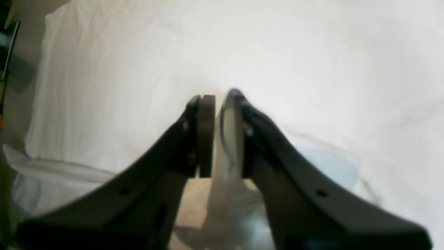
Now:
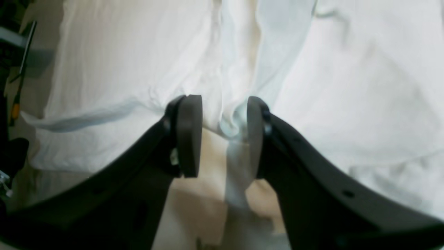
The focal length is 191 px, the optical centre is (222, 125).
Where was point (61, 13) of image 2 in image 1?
[44, 24]
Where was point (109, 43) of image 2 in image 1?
[96, 88]
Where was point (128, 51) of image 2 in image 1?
[116, 109]
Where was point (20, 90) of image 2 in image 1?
[1, 100]
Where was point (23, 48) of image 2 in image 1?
[6, 49]
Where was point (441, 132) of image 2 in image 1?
out of view
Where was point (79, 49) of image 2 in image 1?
[63, 80]
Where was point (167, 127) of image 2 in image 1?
on the gripper
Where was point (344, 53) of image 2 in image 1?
hidden
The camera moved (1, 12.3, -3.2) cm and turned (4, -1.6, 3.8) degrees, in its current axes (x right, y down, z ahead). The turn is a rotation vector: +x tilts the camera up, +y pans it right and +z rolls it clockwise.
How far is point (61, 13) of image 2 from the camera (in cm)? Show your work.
Match in image 1: (44, 24)
Lens distortion: small
With the camera's turn undone = (44, 24) rotated by (-4, 1.6, -3.8) degrees = (53, 54)
Shift in y = 54 - 13 = 41 px
Pixels from centre = 54 - 125 = -71 px
Depth = (focal length * move down - pixels from centre * move ahead) / shift = (191 * 12.3 - (-71) * (-3.2)) / 41 = (2349.3 - 227.2) / 41 = 2122.1 / 41 = 51.8 cm
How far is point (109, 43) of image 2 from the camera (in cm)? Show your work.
Match in image 1: (96, 88)
Lens distortion: small
With the camera's turn undone = (96, 88) rotated by (-4, 1.6, -3.8) degrees = (103, 110)
Shift in y = 110 - 43 = 67 px
Pixels from centre = 110 - 125 = -15 px
Depth = (focal length * move down - pixels from centre * move ahead) / shift = (191 * 12.3 - (-15) * (-3.2)) / 67 = (2349.3 - 48) / 67 = 2301.3 / 67 = 34.3 cm
